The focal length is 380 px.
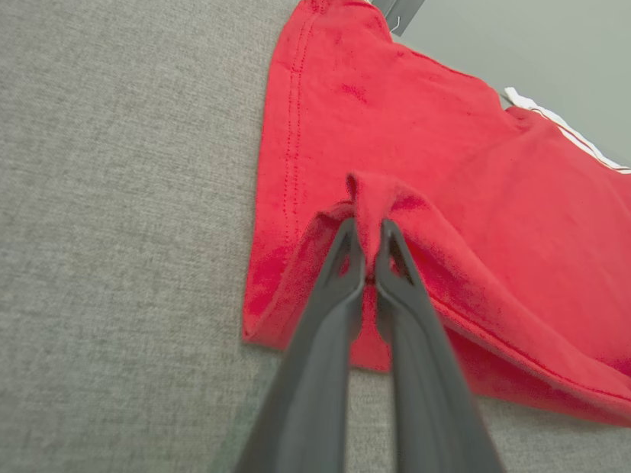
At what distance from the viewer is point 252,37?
20.8 cm

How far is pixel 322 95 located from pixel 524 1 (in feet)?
1.86

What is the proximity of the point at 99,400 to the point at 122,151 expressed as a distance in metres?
0.08

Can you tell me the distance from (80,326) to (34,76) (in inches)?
3.80

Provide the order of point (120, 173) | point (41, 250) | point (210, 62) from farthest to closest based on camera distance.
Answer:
point (210, 62), point (120, 173), point (41, 250)

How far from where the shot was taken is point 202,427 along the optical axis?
111 mm

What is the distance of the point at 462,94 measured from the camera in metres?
0.27

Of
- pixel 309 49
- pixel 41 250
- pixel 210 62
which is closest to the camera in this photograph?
pixel 41 250

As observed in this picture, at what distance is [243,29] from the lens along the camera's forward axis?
0.682 feet

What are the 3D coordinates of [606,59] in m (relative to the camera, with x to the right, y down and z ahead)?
(0.540, -0.329, 0.609)

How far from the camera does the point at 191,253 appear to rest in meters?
0.13

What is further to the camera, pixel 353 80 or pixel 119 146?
pixel 353 80

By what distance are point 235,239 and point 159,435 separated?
64mm

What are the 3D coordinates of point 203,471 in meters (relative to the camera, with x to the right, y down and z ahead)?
(-0.030, 0.063, 0.107)

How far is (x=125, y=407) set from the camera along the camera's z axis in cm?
10.7

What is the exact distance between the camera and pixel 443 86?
0.860ft

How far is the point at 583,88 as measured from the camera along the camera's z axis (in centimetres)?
66.4

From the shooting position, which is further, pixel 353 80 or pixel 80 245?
pixel 353 80

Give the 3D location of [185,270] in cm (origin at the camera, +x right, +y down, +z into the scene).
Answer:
(-4.2, 1.1, 12.8)

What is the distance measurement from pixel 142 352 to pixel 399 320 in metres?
0.08

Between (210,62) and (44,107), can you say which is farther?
(210,62)

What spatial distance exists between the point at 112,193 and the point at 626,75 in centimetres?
88.9

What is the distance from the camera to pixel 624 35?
0.57 m
